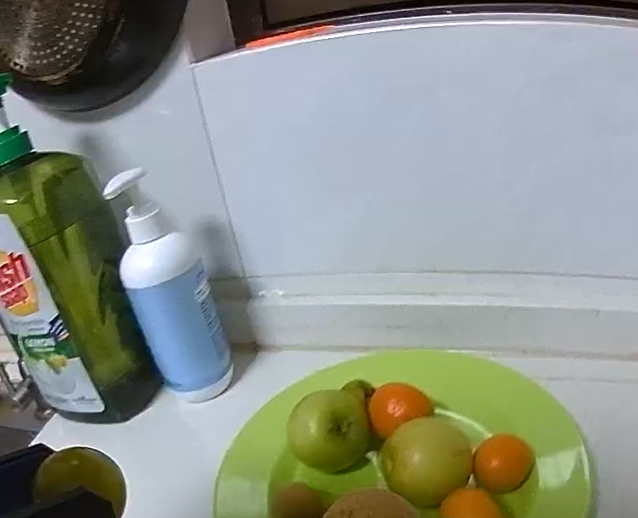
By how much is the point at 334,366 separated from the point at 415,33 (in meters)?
0.243

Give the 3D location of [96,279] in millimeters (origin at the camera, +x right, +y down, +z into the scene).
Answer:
(-166, 8, 369)

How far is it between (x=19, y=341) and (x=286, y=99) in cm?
28.3

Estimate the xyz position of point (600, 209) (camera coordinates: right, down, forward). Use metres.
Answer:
(0.193, -0.044, 0.329)

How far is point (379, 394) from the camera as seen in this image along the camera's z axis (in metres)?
0.309

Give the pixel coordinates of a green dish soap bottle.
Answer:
(57, 295)

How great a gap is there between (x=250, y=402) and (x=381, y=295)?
0.437 feet

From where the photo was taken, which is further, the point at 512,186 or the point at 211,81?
the point at 211,81

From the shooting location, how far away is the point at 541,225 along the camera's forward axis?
1.149 feet

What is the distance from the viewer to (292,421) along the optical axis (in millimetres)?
299

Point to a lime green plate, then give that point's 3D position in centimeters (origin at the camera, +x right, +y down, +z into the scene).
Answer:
[557, 423], at (14.5, 9.5, 28.1)

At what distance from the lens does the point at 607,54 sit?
0.284 metres

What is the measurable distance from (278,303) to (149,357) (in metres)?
0.119

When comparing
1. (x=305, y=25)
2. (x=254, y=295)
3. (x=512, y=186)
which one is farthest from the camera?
(x=254, y=295)

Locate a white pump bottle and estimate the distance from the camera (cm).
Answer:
(172,304), 36.3 cm

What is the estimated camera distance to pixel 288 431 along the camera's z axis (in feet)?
0.988

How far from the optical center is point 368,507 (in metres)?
0.106

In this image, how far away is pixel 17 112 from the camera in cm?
43.6

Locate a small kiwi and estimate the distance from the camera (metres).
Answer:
(299,504), 0.258 metres

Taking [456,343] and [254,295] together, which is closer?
[456,343]

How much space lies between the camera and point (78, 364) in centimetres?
37.1
